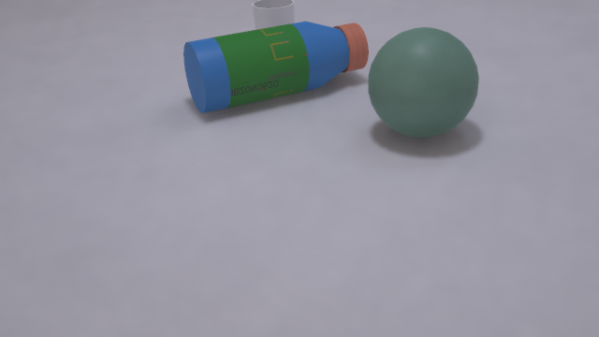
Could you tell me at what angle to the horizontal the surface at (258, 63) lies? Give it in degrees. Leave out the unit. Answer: 66
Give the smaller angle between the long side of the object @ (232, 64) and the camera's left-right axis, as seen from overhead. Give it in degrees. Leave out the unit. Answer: 24
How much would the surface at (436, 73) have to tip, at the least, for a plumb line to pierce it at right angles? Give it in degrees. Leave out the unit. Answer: 62
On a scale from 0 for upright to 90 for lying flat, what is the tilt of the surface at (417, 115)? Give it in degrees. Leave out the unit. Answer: 13
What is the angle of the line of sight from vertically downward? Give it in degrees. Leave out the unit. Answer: 62
